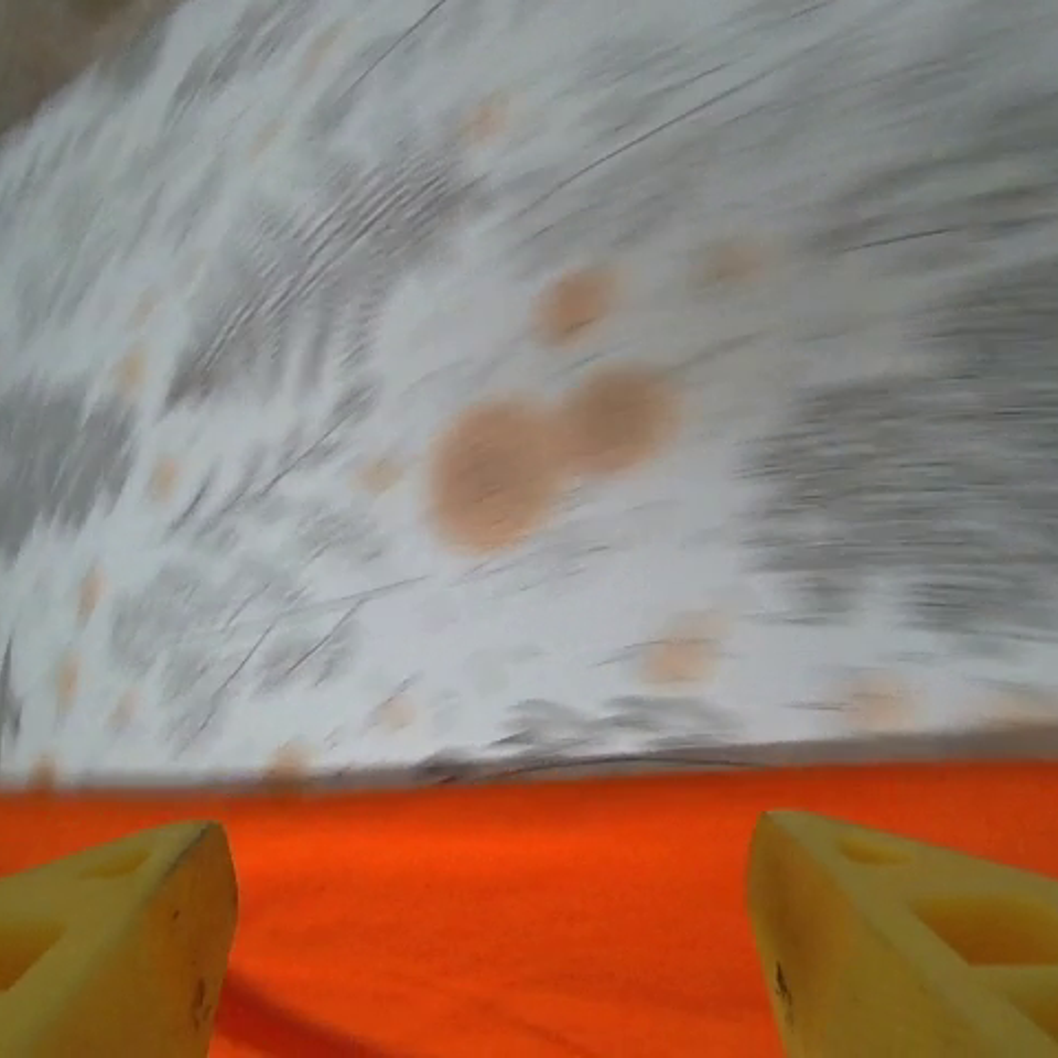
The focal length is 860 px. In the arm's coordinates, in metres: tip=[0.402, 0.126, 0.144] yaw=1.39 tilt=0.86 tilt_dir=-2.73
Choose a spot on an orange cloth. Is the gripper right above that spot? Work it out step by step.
Orange cloth: pixel (558, 915)
Spot straight below the gripper: (791, 792)
Error right in the image ≈ -0.059 m
Error up in the image ≈ -0.031 m
Image right, in the arm's axes = (cos(yaw), sin(yaw)) = (cos(1.39), sin(1.39)) = (0.180, 0.984)
Image up, in the arm's axes = (-sin(yaw), cos(yaw)) = (-0.984, 0.180)
Move = error right * image right + error up * image up = -0.059 * (0.180, 0.984) + (-0.031) * (-0.984, 0.180) = (0.020, -0.064) m
Goal = tip + move = (0.402, 0.126) + (0.020, -0.064) = (0.422, 0.062) m
Distance to move = sqrt(0.020^2 + (-0.064)^2) = 0.067 m
Lined up (within 0.02 m)? 0.067 >= 0.02, so no
